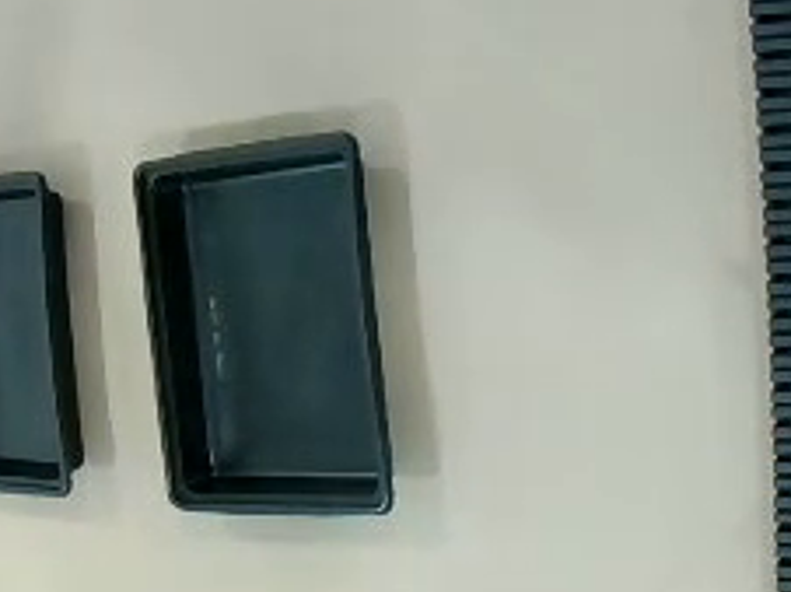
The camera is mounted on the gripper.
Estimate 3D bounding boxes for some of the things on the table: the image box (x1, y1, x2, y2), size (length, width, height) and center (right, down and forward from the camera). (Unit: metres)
- black plastic tray: [136, 133, 392, 515]; [0.190, 0.129, 0.022]; [-0.069, 0.017, 0.658] m

